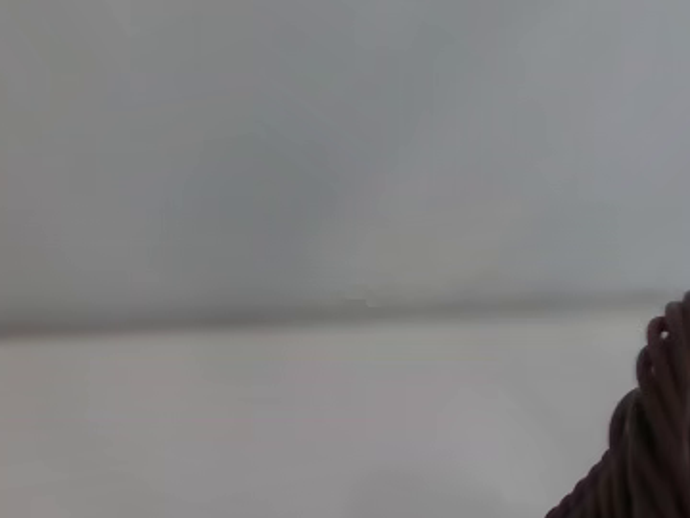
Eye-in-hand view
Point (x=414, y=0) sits 384 mm from the camera.
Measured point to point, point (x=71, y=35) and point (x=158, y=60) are 30 mm apart.
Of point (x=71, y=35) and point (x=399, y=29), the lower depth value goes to point (x=71, y=35).
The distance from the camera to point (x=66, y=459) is 383 mm.
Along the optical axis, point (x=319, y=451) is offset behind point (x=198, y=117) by 78 mm.
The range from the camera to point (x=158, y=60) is 351 mm.
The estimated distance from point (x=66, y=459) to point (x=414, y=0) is 188 mm.
